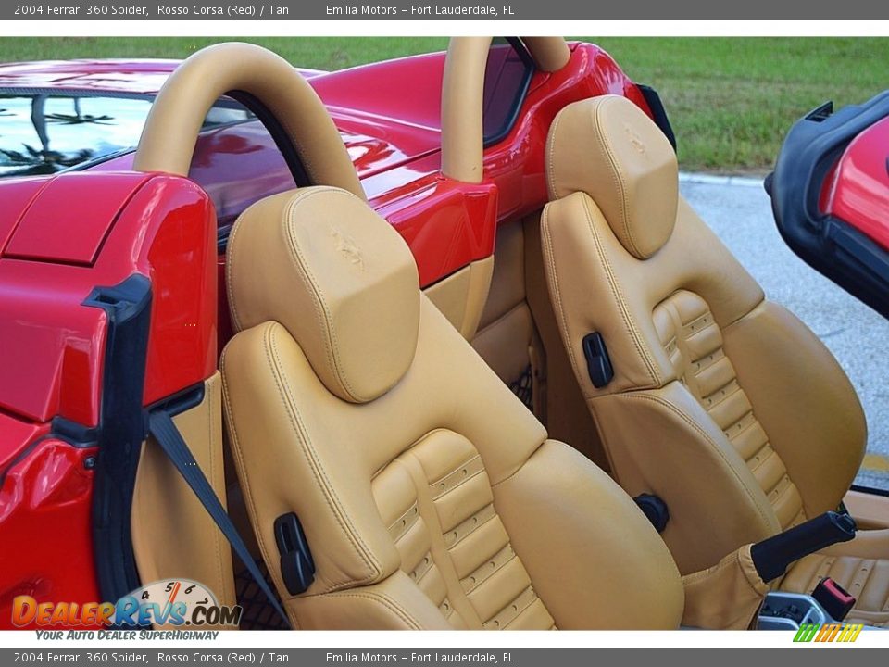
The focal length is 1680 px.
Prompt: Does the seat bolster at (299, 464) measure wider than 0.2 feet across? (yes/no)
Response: yes

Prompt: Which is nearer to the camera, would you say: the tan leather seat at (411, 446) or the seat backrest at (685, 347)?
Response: tan leather seat

